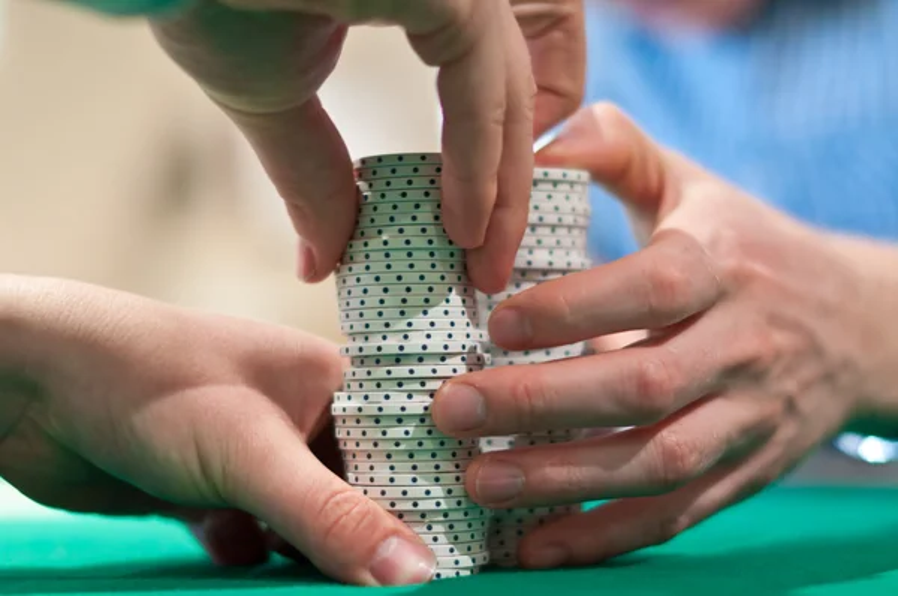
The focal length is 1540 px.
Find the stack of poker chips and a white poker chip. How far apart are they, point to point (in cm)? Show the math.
Stack of poker chips: at (407, 358), depth: about 43.1 cm
White poker chip: at (419, 337), depth: about 43.1 cm
Difference across the image: about 0.7 cm
Depth difference = 43.1 - 43.1 = 0.0 cm
Total distance = sqrt(difference across the image^2 + depth difference^2) = sqrt(0.7^2 + 0.0^2) = 0.7 cm
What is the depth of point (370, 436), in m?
0.434
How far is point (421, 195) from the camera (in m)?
0.436
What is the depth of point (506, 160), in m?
0.424
